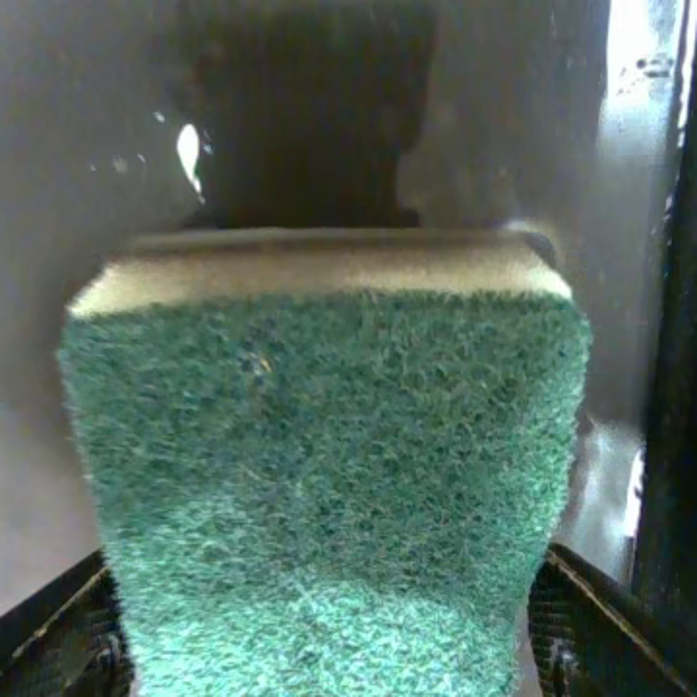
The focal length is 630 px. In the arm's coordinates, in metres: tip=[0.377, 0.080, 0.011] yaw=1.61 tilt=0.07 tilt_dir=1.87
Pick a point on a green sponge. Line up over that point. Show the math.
Green sponge: pixel (328, 434)
Going straight down, the gripper lands at: (331, 576)
Gap right in the image ≈ -0.001 m
Gap up in the image ≈ 0.032 m
Image right, in the arm's axes = (cos(yaw), sin(yaw)) = (cos(1.61), sin(1.61)) = (-0.039, 0.999)
Image up, in the arm's axes = (-sin(yaw), cos(yaw)) = (-0.999, -0.039)
Move = gap right × image right + gap up × image up = -0.001 × (-0.039, 0.999) + 0.032 × (-0.999, -0.039) = (-0.032, -0.002) m
Target = tip + move = (0.377, 0.080) + (-0.032, -0.002) = (0.345, 0.078) m
Distance to move = √((-0.032)² + (-0.002)²) = 0.032 m
Lined up to begin with (within 0.02 m)? 0.032 ≥ 0.02, so no
